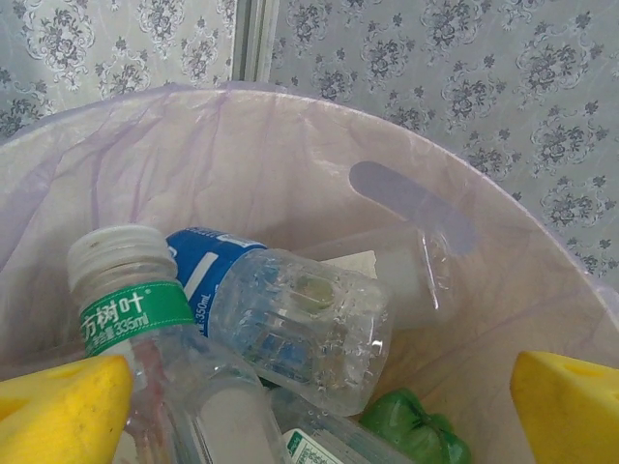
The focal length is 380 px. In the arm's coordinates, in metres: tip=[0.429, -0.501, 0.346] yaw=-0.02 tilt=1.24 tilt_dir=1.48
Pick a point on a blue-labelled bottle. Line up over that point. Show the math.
Blue-labelled bottle: at (300, 319)
Going straight down, the gripper lands at: (281, 447)
Offset right in the image ≈ 0.002 m
Offset up in the image ≈ 0.047 m
Image right, in the arm's axes = (cos(yaw), sin(yaw)) = (cos(-0.02), sin(-0.02)) = (1.000, -0.020)
Image up, in the arm's axes = (-sin(yaw), cos(yaw)) = (0.020, 1.000)
Move = offset right * image right + offset up * image up = 0.002 * (1.000, -0.020) + 0.047 * (0.020, 1.000) = (0.003, 0.047) m
Goal = tip + move = (0.429, -0.501) + (0.003, 0.047) = (0.432, -0.454) m
Distance to move = sqrt(0.003^2 + 0.047^2) = 0.047 m
Lined up already (within 0.02 m)? 0.047 >= 0.02, so no
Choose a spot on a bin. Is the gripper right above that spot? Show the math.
Bin: at (290, 164)
Going straight down, the gripper lands at: (281, 447)
Offset right in the image ≈ -0.008 m, after correcting for the viewing angle (in raw pixels, the point is right of the landing spot)
Offset up in the image ≈ 0.152 m
Image right, in the arm's axes = (cos(yaw), sin(yaw)) = (cos(-0.02), sin(-0.02)) = (1.000, -0.020)
Image up, in the arm's axes = (-sin(yaw), cos(yaw)) = (0.020, 1.000)
Move = offset right * image right + offset up * image up = -0.008 * (1.000, -0.020) + 0.152 * (0.020, 1.000) = (-0.005, 0.152) m
Goal = tip + move = (0.429, -0.501) + (-0.005, 0.152) = (0.424, -0.349) m
Distance to move = sqrt((-0.005)^2 + 0.152^2) = 0.152 m
Lined up (within 0.02 m)? 0.152 >= 0.02, so no
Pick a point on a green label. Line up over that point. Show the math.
Green label: at (145, 319)
Going straight down, the gripper lands at: (281, 447)
Offset right in the image ≈ -0.056 m
Offset up in the image ≈ 0.033 m
Image right, in the arm's axes = (cos(yaw), sin(yaw)) = (cos(-0.02), sin(-0.02)) = (1.000, -0.020)
Image up, in the arm's axes = (-sin(yaw), cos(yaw)) = (0.020, 1.000)
Move = offset right * image right + offset up * image up = -0.056 * (1.000, -0.020) + 0.033 * (0.020, 1.000) = (-0.055, 0.034) m
Goal = tip + move = (0.429, -0.501) + (-0.055, 0.034) = (0.374, -0.467) m
Distance to move = sqrt((-0.055)^2 + 0.034^2) = 0.065 m
Lined up already (within 0.02 m)? 0.065 >= 0.02, so no
